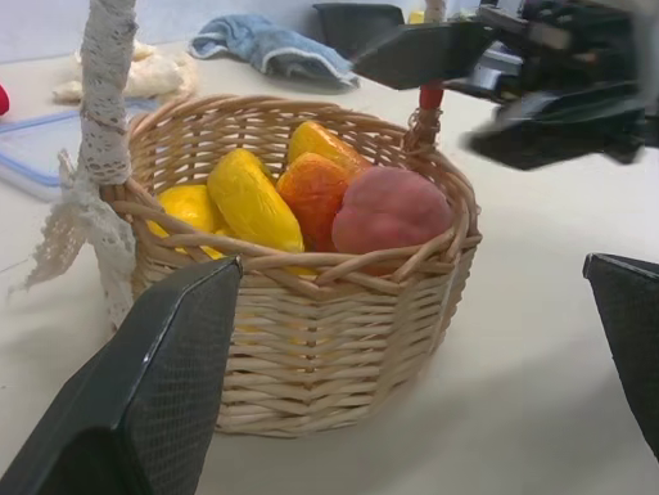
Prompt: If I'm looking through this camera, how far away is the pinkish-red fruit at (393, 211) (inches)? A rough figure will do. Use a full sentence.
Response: From the lens, the pinkish-red fruit at (393, 211) is about 10 in away.

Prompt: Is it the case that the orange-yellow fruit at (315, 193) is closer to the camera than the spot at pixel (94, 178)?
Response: No

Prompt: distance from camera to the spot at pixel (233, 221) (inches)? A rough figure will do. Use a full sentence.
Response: In this image, the depth of the spot at pixel (233, 221) is roughly 11 in.

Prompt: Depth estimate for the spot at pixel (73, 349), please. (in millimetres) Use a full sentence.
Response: Along the camera's viewing axis, the spot at pixel (73, 349) is 274 mm out.

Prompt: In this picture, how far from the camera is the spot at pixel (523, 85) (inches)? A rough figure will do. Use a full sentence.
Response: In camera coordinates, the spot at pixel (523, 85) has a depth of 8 in.

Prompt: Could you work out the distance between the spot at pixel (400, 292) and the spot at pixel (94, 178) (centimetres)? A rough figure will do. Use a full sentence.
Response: The distance separating the spot at pixel (400, 292) and the spot at pixel (94, 178) is roughly 12 cm.

